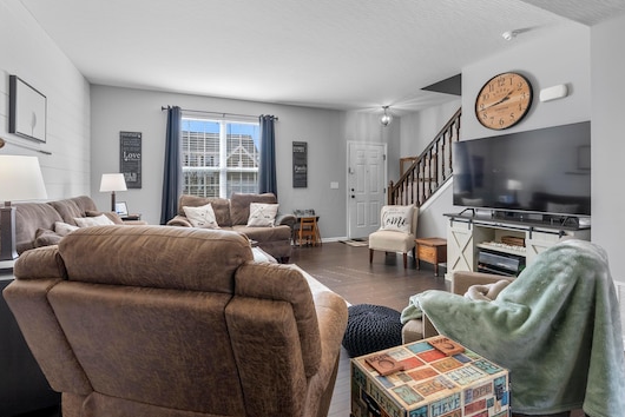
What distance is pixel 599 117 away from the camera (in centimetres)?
254

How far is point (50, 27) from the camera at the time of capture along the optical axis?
9.80 ft

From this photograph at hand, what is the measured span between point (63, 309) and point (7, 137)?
237 centimetres

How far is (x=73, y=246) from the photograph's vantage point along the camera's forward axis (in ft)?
3.08

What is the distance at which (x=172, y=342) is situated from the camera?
2.92 ft

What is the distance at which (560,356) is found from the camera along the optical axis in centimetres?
130

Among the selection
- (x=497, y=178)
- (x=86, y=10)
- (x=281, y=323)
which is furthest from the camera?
(x=497, y=178)

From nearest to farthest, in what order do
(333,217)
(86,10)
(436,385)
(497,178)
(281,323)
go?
1. (281,323)
2. (436,385)
3. (86,10)
4. (497,178)
5. (333,217)

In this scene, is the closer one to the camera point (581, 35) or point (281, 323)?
point (281, 323)

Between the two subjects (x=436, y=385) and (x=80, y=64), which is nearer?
(x=436, y=385)

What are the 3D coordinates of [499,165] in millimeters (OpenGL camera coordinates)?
(2011, 473, -3590)

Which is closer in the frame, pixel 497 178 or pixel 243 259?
pixel 243 259

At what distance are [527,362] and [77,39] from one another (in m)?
4.48

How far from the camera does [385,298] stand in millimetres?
3290

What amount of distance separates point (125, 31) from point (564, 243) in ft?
12.5

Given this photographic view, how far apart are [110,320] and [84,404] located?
1.42 feet

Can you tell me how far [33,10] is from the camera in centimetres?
268

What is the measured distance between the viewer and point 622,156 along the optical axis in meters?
2.42

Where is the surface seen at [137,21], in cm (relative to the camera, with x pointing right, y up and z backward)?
(-162, 172, -288)

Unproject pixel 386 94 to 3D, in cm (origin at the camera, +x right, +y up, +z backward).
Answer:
(123, 193, -548)

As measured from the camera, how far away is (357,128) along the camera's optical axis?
6.85 meters

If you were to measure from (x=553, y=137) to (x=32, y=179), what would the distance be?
13.1ft

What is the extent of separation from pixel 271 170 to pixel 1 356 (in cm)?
475
